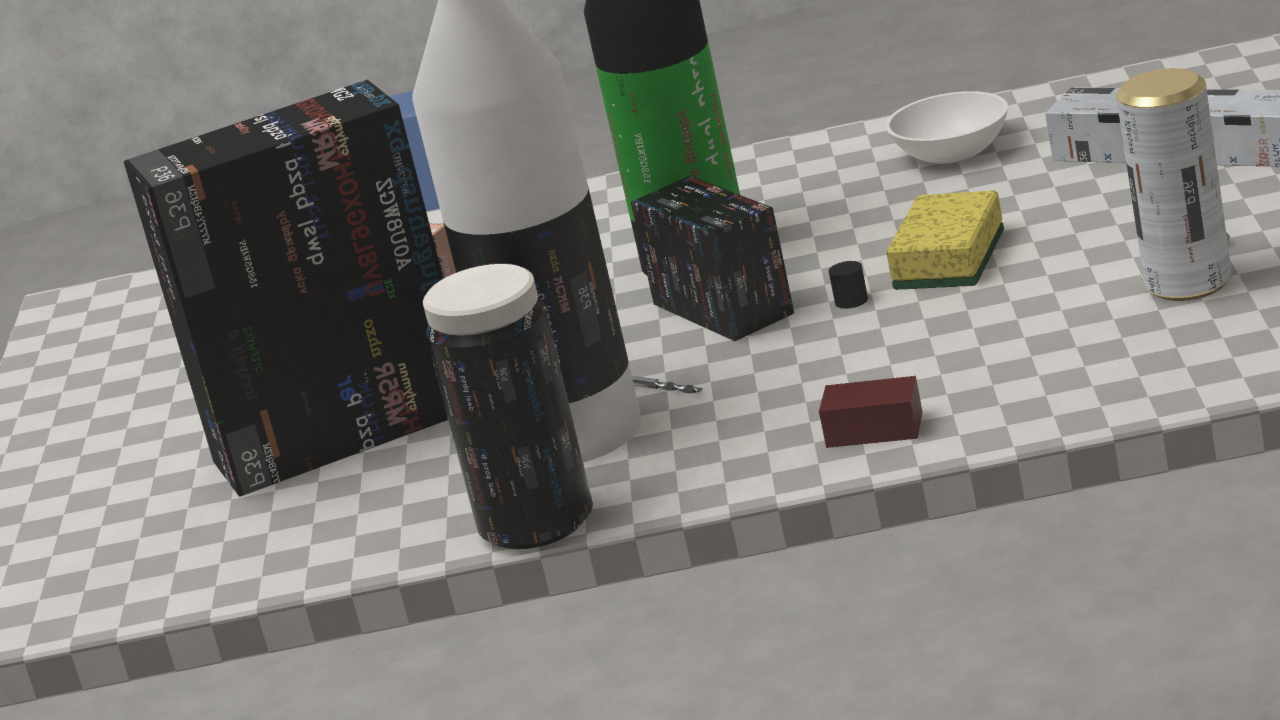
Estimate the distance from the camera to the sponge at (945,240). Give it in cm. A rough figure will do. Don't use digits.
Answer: one hundred ninety-three centimetres
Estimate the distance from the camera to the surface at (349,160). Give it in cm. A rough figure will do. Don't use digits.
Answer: one hundred eighty-three centimetres
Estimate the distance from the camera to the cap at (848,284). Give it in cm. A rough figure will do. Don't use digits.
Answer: one hundred ninety-three centimetres
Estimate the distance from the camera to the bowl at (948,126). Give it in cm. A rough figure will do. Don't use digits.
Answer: two hundred sixteen centimetres
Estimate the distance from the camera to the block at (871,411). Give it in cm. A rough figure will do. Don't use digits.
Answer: one hundred seventy-five centimetres
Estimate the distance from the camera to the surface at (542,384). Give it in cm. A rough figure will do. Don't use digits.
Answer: one hundred seventy centimetres
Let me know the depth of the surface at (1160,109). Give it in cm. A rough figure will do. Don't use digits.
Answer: one hundred seventy-nine centimetres
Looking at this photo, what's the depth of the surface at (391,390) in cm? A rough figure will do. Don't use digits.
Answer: one hundred eighty-nine centimetres
